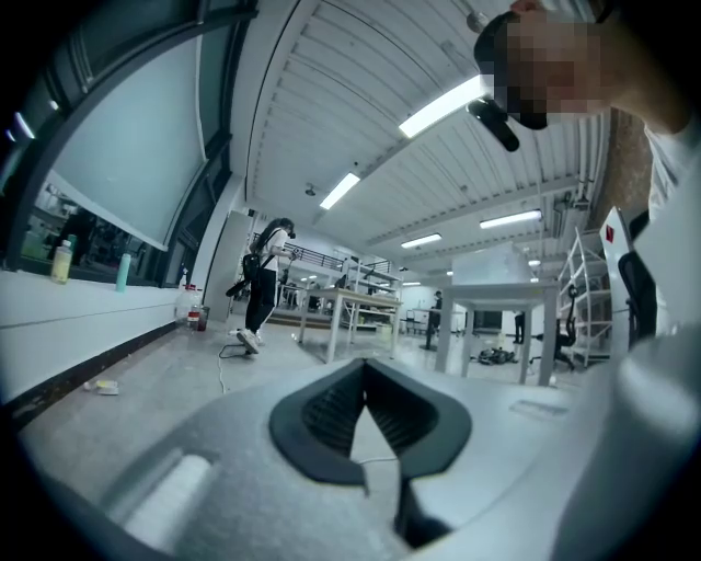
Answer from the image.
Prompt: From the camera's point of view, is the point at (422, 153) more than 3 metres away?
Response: No.

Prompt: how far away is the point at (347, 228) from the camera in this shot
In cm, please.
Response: 431.5 centimetres.

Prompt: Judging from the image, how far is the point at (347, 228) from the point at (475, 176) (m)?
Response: 3.131 metres.

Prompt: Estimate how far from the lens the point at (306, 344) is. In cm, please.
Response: 196.4 centimetres.

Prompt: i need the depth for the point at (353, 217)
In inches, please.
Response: 148.8 inches.

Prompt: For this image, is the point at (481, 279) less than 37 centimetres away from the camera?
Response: No.

